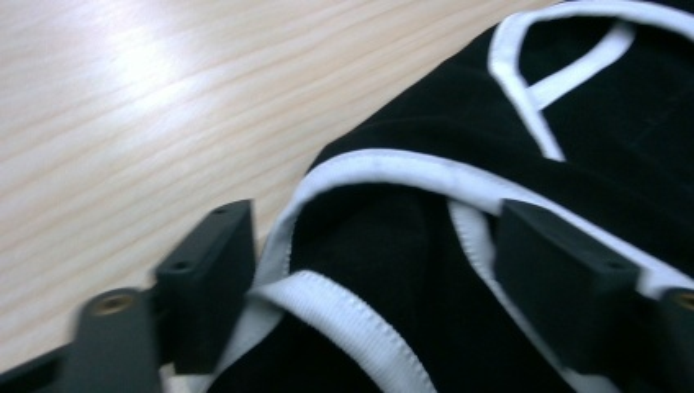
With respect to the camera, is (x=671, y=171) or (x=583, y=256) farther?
(x=671, y=171)

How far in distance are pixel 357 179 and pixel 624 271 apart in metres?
0.06

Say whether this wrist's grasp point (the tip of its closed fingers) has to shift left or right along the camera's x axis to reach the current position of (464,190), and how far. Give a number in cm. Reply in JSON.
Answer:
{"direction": "right", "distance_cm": 2.1}

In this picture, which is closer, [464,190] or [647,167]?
[464,190]

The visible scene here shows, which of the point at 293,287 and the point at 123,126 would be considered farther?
the point at 123,126

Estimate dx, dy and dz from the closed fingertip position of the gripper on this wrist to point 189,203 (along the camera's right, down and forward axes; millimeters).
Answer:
(-62, -5, 4)

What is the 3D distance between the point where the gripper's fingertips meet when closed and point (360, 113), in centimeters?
4.9

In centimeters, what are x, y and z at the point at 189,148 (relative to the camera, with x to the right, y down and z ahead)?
(-5.8, -1.8, 13.0)

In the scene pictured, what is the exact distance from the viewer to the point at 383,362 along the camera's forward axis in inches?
2.78

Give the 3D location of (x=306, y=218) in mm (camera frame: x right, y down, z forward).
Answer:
(-10, 6, 92)

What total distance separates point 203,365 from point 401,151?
6.7 cm

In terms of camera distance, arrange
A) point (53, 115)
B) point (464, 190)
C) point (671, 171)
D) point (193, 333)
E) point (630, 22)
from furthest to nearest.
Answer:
point (630, 22) → point (53, 115) → point (671, 171) → point (464, 190) → point (193, 333)

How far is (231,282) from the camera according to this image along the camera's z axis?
74mm

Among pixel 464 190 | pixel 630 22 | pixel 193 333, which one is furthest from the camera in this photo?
pixel 630 22

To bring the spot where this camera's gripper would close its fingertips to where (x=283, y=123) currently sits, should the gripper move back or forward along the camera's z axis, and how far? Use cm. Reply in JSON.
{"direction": "forward", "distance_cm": 2.3}

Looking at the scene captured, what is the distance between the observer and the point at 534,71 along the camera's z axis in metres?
0.15

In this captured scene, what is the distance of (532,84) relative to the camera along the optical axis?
0.14 m

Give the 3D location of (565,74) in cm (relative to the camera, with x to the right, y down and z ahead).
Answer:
(9.2, -5.2, 14.9)

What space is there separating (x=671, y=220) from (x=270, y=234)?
11.0 cm

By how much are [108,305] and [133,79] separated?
0.390ft

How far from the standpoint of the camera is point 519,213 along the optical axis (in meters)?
0.08

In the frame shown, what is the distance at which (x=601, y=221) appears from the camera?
0.323ft

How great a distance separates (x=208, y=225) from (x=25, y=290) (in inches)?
2.75

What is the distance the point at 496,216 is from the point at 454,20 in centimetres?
12.1

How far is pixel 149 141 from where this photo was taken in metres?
0.13

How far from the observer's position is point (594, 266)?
62 millimetres

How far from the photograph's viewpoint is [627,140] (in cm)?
12.4
